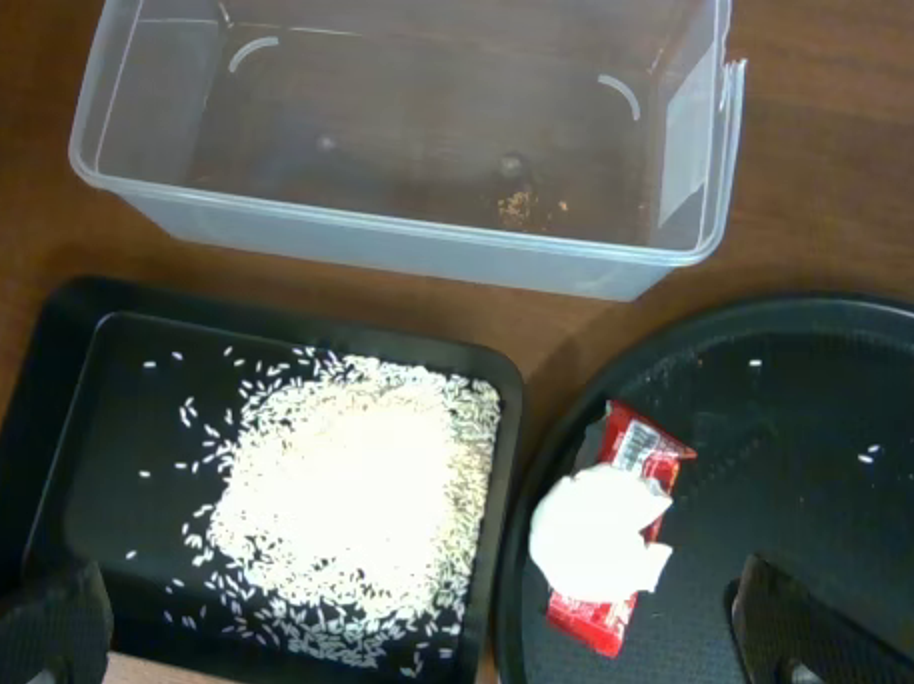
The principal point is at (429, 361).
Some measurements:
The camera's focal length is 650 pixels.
Q1. Find the displacement vector from the gripper fingertips to the red-printed wrapper, in cm, with components along the camera axes, x forward, y left, z up.
A1. 25.3, -11.5, -1.4

